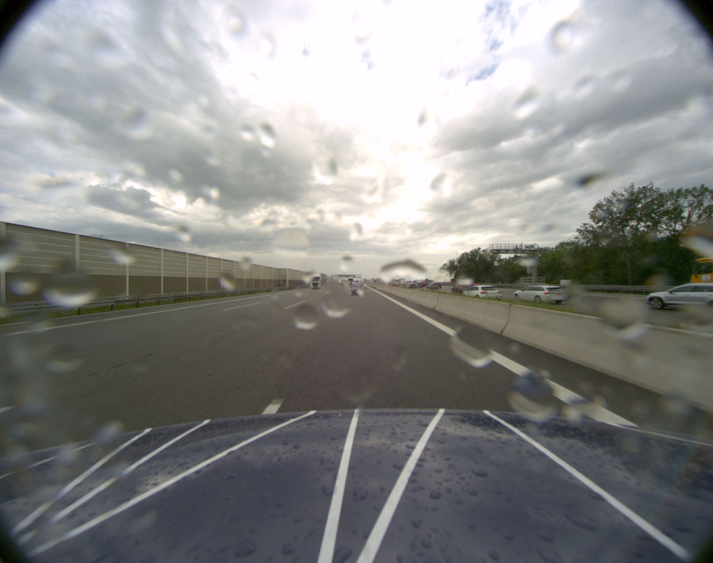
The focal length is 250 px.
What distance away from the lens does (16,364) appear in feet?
18.6

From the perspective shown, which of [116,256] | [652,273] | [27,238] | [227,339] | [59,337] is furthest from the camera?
[652,273]

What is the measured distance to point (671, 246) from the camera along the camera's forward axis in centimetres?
4550

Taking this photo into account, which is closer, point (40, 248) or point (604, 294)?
point (40, 248)

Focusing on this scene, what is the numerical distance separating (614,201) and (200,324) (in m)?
72.7

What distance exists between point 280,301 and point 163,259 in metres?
15.6

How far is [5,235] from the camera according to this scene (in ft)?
49.7

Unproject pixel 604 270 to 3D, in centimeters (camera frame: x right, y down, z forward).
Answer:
(5796, -335, 5894)

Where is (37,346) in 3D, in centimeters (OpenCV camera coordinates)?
(-954, 185, 745)

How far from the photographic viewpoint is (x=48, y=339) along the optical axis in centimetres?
848

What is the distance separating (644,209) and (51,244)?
7835 cm

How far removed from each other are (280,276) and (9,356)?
6196 cm

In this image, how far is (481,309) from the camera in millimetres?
8021

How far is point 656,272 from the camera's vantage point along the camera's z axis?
50612mm

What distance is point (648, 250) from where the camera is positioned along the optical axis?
4646 cm

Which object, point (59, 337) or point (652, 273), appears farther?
point (652, 273)

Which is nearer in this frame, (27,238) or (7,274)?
(7,274)

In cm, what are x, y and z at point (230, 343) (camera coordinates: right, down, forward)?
(-362, 168, 711)

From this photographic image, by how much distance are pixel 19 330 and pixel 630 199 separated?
75.0m

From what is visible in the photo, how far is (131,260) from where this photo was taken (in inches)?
928

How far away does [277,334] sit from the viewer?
8222 millimetres

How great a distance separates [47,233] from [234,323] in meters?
18.4

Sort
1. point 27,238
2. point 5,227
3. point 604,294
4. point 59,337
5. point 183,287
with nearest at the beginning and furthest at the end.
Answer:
point 59,337 < point 5,227 < point 27,238 < point 604,294 < point 183,287
